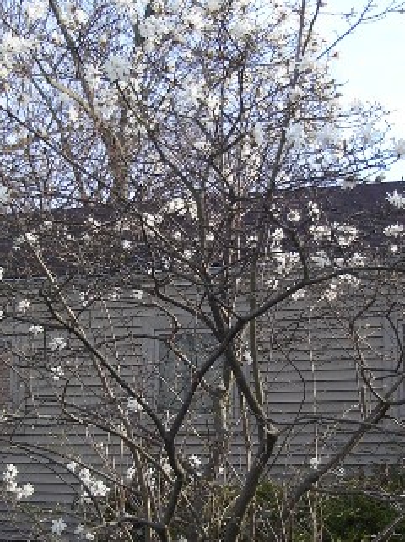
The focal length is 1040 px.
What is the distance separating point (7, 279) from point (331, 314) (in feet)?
5.65

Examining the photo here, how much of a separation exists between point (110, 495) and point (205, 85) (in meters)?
2.23

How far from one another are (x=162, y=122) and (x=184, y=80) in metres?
0.25

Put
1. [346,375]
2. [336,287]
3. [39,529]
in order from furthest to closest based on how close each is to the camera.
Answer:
[346,375], [336,287], [39,529]

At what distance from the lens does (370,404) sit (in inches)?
280

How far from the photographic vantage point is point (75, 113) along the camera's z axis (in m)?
5.31

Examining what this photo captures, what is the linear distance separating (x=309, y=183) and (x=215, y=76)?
0.77 meters

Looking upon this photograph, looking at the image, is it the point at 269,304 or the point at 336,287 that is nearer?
the point at 269,304

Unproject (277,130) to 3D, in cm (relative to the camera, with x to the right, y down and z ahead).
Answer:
(34, -64, 480)

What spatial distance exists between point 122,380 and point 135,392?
0.23 metres

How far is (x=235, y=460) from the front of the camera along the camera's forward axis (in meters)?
6.56

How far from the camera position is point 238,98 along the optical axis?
15.8 ft

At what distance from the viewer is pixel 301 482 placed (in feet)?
17.8

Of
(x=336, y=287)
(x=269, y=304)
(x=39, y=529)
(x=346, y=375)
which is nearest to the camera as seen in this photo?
(x=269, y=304)

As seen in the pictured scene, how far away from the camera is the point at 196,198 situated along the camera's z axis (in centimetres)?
459

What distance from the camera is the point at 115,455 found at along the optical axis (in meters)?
6.46

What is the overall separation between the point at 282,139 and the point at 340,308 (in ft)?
4.71

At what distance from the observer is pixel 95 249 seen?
4913 millimetres

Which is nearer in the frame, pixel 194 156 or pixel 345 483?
pixel 194 156

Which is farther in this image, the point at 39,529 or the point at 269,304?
the point at 39,529

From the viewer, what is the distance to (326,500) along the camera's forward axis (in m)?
6.61

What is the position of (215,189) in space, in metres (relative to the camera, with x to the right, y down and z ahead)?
(0.06, -0.38, 4.86)

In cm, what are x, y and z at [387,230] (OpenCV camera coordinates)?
(94, -21, 530)
